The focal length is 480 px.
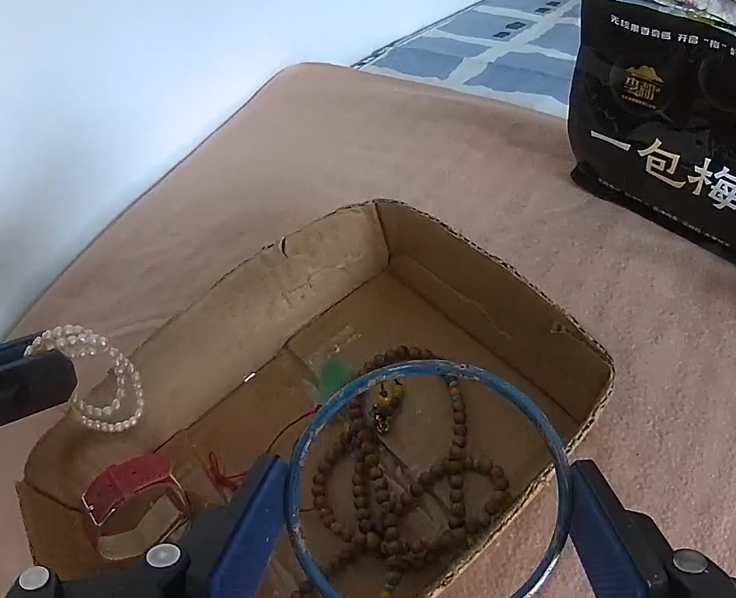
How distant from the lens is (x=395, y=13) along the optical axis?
59.7 centimetres

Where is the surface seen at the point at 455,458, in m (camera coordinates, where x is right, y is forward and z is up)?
(0.040, 0.215, -0.075)

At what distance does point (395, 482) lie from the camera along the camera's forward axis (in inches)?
8.46

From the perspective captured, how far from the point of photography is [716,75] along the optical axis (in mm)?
201

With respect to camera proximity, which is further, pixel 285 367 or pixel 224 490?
pixel 285 367

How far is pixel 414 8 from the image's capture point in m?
0.618

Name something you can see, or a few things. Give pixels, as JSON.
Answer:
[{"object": "blue bangle", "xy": [427, 499]}]

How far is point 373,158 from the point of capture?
0.389m

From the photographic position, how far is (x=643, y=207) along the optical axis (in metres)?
0.298

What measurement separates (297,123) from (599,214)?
0.961ft

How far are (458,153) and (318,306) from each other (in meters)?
0.183

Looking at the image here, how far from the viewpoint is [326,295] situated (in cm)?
28.4

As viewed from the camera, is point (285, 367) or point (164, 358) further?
point (285, 367)

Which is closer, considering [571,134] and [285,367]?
[285,367]

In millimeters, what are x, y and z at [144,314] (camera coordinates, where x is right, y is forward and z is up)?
(-165, 327, -9)

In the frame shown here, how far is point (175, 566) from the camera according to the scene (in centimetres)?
7.1

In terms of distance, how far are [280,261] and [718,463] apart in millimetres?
259

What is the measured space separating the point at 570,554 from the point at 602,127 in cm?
25.9
